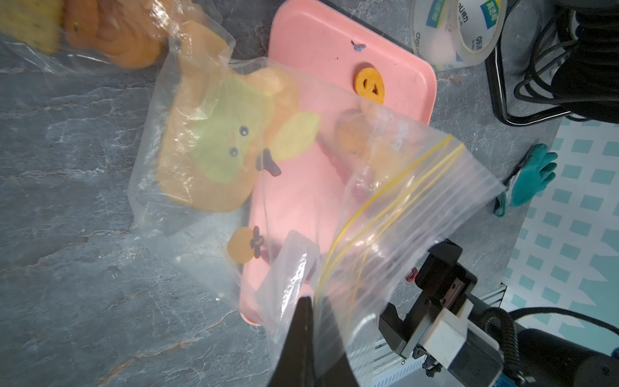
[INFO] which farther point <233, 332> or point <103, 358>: Point <233, 332>.
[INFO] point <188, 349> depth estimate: 22.4 centimeters.
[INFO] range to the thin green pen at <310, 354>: Not in view.
